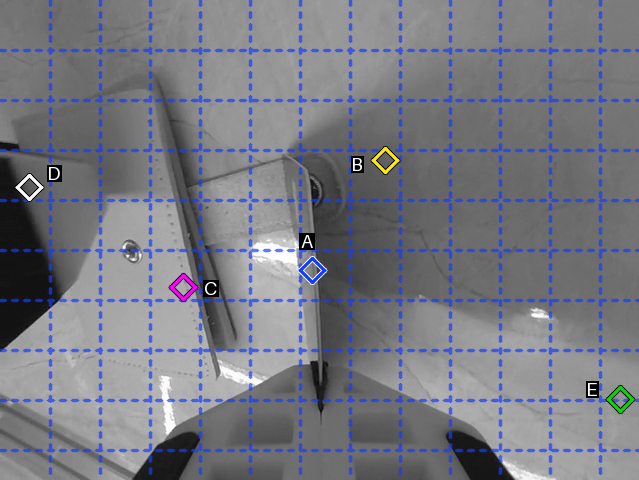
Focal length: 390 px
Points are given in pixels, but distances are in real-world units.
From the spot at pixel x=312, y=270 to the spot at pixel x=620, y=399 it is 8.9 centimeters.
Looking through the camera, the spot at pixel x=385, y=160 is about 10.7 centimeters away.
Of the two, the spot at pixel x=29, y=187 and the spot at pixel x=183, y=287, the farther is the spot at pixel x=183, y=287.
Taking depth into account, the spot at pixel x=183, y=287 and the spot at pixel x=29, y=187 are 5.8 centimeters apart.
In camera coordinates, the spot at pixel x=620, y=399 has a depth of 10.1 centimeters.
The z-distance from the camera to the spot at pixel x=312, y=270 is 12.4 centimeters.
